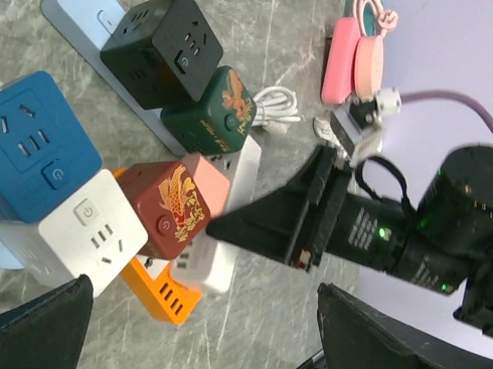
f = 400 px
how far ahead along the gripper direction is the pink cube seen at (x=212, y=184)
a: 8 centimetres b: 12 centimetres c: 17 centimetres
c
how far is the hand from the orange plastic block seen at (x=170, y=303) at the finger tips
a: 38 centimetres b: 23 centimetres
b
